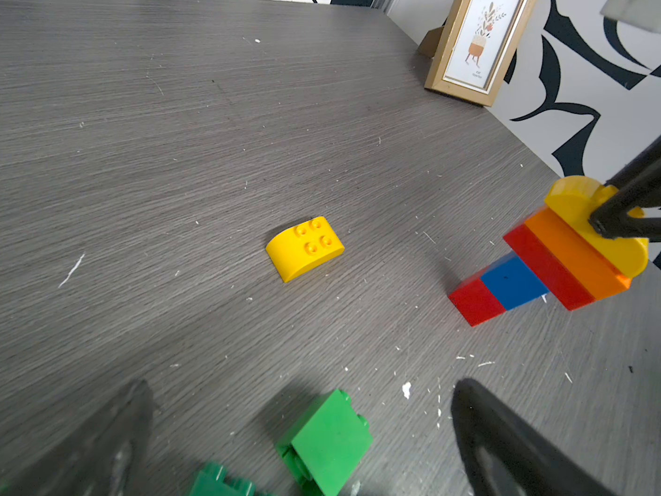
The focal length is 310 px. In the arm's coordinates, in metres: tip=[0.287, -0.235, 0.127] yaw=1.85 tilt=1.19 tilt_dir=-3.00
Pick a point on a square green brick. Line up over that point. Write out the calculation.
Square green brick: at (324, 446)
Going straight down, the gripper lands at: (230, 447)
Offset right in the image ≈ 0.043 m
Offset up in the image ≈ -0.001 m
Image right, in the arm's axes = (cos(yaw), sin(yaw)) = (cos(1.85), sin(1.85)) = (-0.276, 0.961)
Image up, in the arm's axes = (-sin(yaw), cos(yaw)) = (-0.961, -0.276)
Move = offset right × image right + offset up × image up = 0.043 × (-0.276, 0.961) + (-0.001) × (-0.961, -0.276) = (-0.011, 0.042) m
Goal = tip + move = (0.287, -0.235) + (-0.011, 0.042) = (0.276, -0.193) m
Distance to move = √((-0.011)² + 0.042²) = 0.043 m
Lined up before moving (within 0.02 m)? 0.043 ≥ 0.02, so no
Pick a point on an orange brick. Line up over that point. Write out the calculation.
Orange brick: at (602, 280)
Going straight down, the gripper lands at: (230, 447)
Offset right in the image ≈ 0.206 m
Offset up in the image ≈ 0.078 m
Image right, in the arm's axes = (cos(yaw), sin(yaw)) = (cos(1.85), sin(1.85)) = (-0.276, 0.961)
Image up, in the arm's axes = (-sin(yaw), cos(yaw)) = (-0.961, -0.276)
Move = offset right × image right + offset up × image up = 0.206 × (-0.276, 0.961) + 0.078 × (-0.961, -0.276) = (-0.132, 0.176) m
Goal = tip + move = (0.287, -0.235) + (-0.132, 0.176) = (0.155, -0.059) m
Distance to move = √((-0.132)² + 0.176²) = 0.220 m
Lined up before moving (within 0.02 m)? 0.220 ≥ 0.02, so no
